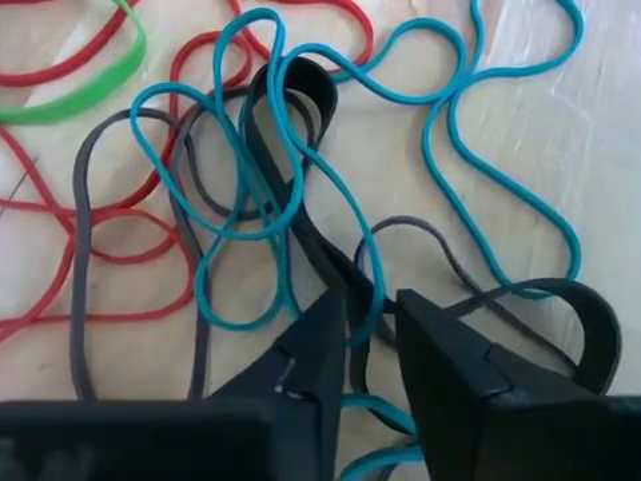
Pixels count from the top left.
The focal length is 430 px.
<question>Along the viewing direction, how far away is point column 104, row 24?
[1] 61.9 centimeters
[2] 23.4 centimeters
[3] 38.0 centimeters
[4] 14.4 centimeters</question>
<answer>[4]</answer>
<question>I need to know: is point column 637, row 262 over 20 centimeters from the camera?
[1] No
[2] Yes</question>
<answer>[1]</answer>
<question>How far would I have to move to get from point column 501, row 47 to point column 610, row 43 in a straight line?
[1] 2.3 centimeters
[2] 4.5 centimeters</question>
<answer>[2]</answer>
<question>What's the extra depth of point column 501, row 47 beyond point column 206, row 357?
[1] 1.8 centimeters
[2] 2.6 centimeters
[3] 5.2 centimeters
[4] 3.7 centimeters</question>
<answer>[4]</answer>
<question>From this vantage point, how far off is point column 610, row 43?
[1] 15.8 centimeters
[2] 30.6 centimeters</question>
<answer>[1]</answer>
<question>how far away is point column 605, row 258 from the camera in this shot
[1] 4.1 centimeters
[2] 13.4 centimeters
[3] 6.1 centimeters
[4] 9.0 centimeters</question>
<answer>[2]</answer>
